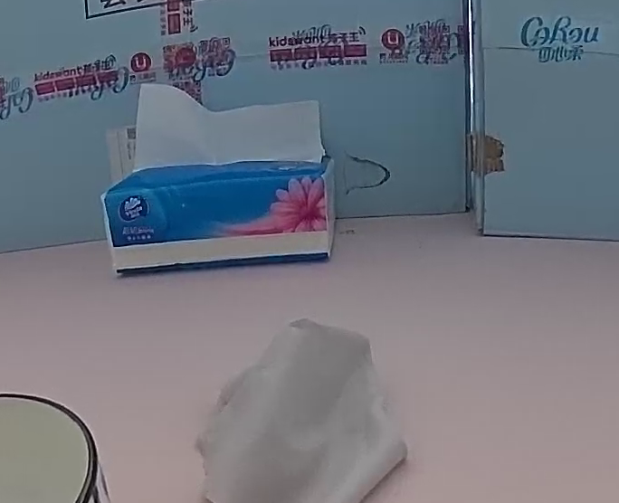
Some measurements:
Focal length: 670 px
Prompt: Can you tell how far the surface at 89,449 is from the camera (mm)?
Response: 169 millimetres

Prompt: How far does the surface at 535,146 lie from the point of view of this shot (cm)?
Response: 44.0 centimetres

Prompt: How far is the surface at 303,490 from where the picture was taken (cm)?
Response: 22.2 centimetres

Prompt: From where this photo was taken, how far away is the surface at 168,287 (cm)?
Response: 42.7 centimetres

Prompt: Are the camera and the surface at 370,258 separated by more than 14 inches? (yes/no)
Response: Yes

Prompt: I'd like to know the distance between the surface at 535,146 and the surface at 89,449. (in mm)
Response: 367 millimetres

